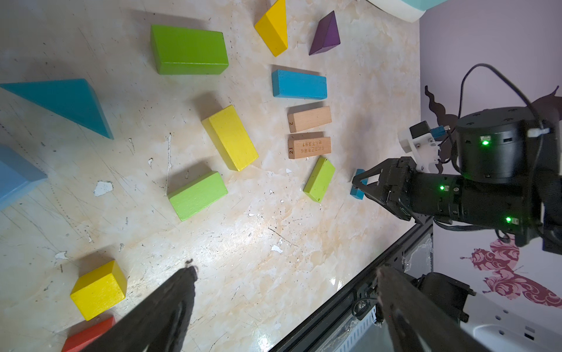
**Question:** Give the depth of the scattered blocks at (229, 137) relative to the camera.
**Answer:** Maybe 20.0 centimetres.

**Question:** Move the jaws to point at the scattered blocks at (229, 137): how far each way?
**Answer:** 5.4 centimetres to the left and 2.5 centimetres up, then it's aligned.

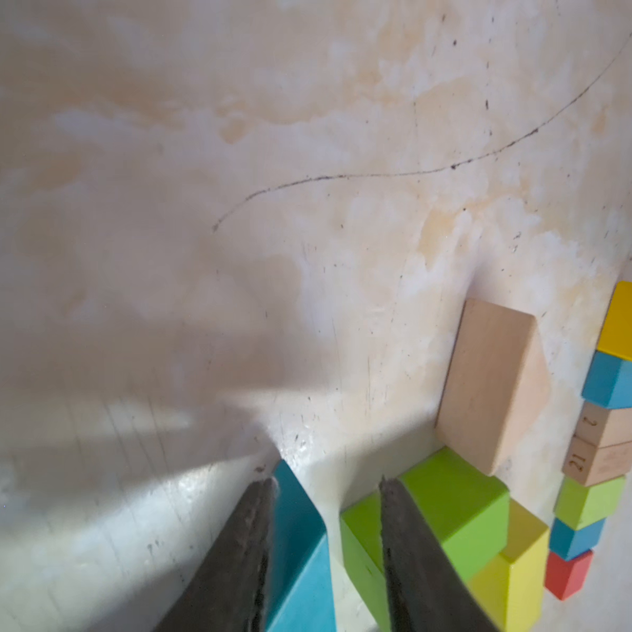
**Question:** Give the depth of the teal wedge at (299, 546) relative to the camera.
**Answer:** Maybe 9.3 centimetres.

**Question:** Move the jaws to point at the teal wedge at (299, 546): how far each way?
**Answer:** 0.5 centimetres to the left and 0.8 centimetres down, then it's aligned.

